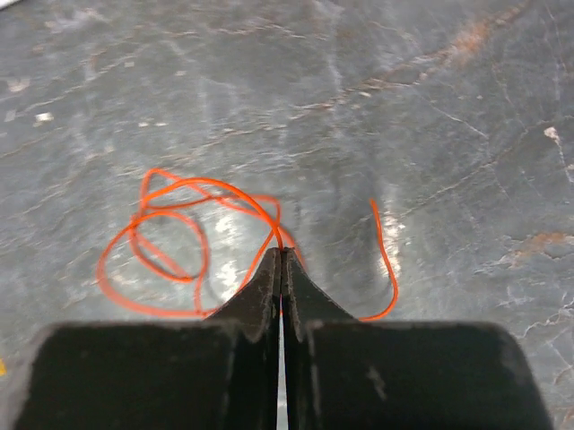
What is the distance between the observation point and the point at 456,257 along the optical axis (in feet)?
0.561

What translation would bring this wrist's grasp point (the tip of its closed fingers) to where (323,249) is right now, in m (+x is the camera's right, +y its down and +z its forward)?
(0.022, -0.001, 0.033)

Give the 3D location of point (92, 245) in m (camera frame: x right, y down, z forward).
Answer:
(-0.115, 0.018, 0.208)

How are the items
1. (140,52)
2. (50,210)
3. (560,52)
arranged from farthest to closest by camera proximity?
(50,210) > (140,52) > (560,52)

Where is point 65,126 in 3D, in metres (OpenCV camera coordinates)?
(-0.128, -0.051, 0.201)

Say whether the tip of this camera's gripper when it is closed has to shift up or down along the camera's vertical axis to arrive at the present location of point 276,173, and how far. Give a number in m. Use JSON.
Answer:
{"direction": "up", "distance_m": 0.040}

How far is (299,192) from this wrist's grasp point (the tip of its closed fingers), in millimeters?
45

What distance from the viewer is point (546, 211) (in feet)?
0.528

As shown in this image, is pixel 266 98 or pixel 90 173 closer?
pixel 266 98

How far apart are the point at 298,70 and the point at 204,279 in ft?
0.403

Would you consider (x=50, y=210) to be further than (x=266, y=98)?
Yes

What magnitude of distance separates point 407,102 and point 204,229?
0.123 metres

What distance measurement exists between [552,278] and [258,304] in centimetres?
15.3

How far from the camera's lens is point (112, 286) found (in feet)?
0.688

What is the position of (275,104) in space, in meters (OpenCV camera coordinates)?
(-0.005, -0.056, 0.177)

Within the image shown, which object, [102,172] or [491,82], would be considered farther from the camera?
[102,172]

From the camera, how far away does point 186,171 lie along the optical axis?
0.626ft

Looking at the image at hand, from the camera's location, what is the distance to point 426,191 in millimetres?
169

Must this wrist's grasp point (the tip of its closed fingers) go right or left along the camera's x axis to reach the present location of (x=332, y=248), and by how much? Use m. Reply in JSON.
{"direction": "right", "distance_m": 0.026}

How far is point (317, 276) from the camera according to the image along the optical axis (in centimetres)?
18.5

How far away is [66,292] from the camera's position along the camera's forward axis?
0.711 ft

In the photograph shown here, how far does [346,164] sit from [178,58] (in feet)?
0.341

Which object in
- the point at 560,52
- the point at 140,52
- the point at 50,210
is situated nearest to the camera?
the point at 560,52

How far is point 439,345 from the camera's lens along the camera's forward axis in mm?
33

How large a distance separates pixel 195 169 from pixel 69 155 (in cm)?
7.9

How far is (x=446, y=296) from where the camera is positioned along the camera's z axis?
0.174 meters

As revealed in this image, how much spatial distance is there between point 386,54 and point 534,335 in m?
0.154
